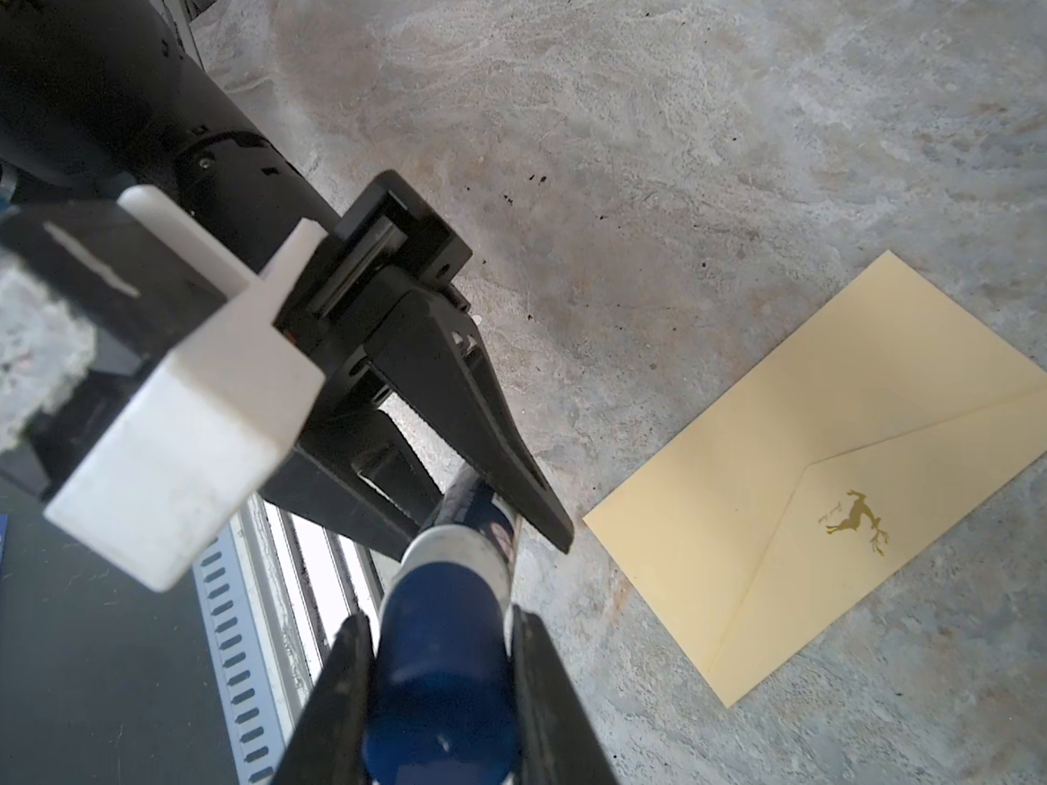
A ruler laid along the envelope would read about 0.221 metres.
